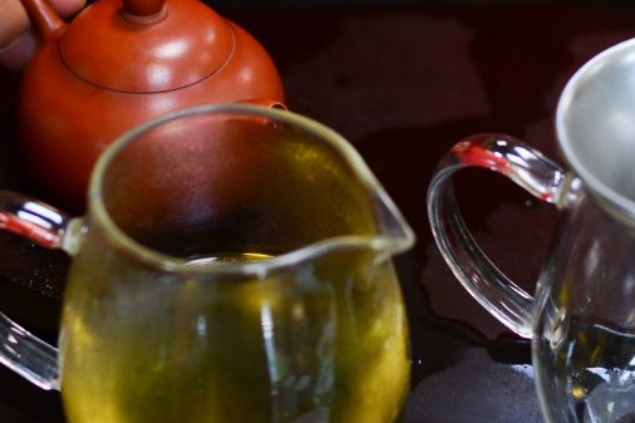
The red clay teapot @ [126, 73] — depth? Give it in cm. 63.2 centimeters
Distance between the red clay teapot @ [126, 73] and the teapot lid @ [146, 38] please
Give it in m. 0.012 meters
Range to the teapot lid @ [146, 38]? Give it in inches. 24.9 inches
